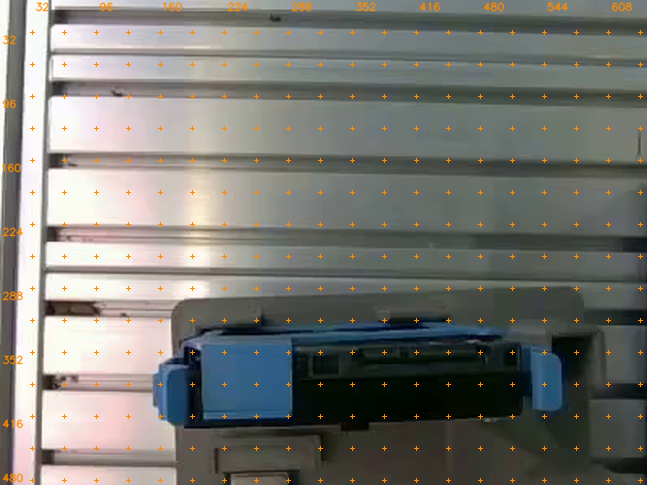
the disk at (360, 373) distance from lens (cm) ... 19
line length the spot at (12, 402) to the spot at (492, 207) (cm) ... 28
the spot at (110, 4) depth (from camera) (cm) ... 35
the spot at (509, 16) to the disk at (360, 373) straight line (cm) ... 26
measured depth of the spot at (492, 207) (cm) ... 36
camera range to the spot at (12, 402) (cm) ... 33
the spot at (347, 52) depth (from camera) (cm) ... 36
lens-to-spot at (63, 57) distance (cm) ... 35
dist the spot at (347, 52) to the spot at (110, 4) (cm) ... 13
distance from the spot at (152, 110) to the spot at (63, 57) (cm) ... 6
